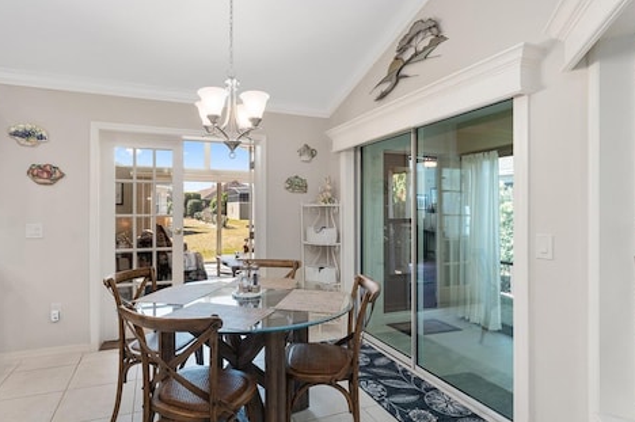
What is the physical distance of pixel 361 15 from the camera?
298 centimetres

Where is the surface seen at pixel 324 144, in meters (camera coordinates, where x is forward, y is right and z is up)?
(4.24, 0.07, 0.77)

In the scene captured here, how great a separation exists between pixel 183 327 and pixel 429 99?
7.33 ft

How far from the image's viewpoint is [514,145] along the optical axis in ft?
7.14

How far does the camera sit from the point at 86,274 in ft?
10.5

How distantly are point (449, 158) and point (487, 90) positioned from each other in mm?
672

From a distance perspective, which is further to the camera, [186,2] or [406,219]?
[406,219]

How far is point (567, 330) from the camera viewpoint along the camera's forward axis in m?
1.97

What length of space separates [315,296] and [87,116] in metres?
2.66

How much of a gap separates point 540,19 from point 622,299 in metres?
1.42

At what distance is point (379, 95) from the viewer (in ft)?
11.1

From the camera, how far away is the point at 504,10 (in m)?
2.22

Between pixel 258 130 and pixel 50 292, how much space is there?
245 centimetres

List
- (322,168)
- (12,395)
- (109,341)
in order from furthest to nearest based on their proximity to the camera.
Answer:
(322,168) > (109,341) > (12,395)

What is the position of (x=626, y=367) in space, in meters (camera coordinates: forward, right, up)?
(1.75, 1.33, -0.67)

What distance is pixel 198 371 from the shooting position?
1892mm

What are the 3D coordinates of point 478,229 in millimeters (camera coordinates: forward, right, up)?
(2699, 1108, -127)

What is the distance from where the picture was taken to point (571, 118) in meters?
1.91

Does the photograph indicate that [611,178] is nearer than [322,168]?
Yes

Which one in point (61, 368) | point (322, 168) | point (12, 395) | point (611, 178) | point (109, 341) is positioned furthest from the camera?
point (322, 168)

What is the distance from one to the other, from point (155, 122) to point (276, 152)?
1.25 m

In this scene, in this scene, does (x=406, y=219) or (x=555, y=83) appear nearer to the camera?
(x=555, y=83)

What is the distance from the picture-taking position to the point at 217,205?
23.7 ft
